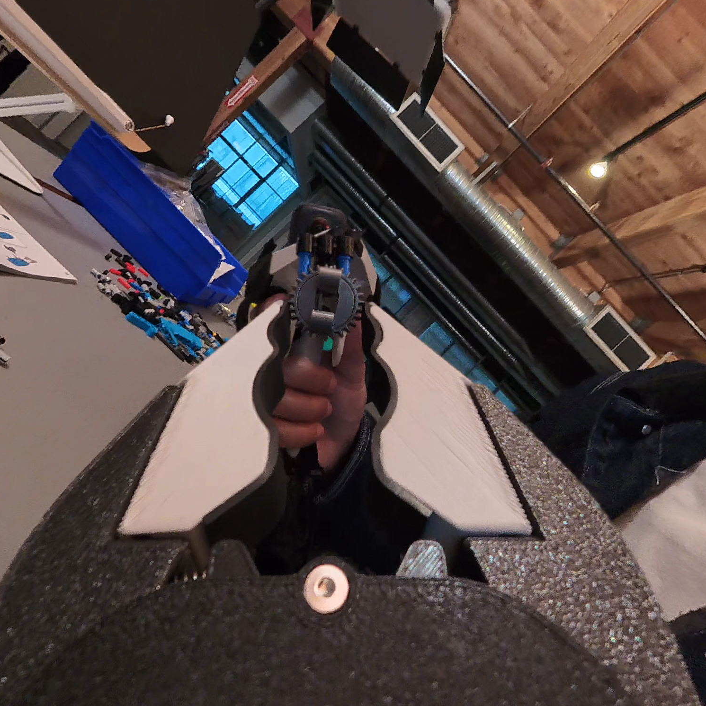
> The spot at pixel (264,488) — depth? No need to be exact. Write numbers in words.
Seven centimetres
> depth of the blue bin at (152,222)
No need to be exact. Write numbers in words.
Fifty-five centimetres
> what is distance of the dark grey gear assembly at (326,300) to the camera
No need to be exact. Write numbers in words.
Fourteen centimetres
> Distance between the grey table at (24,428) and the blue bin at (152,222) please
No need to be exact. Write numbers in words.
Forty-six centimetres
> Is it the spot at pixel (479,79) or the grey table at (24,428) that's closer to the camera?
The grey table at (24,428)
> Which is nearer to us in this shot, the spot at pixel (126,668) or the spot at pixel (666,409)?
The spot at pixel (126,668)
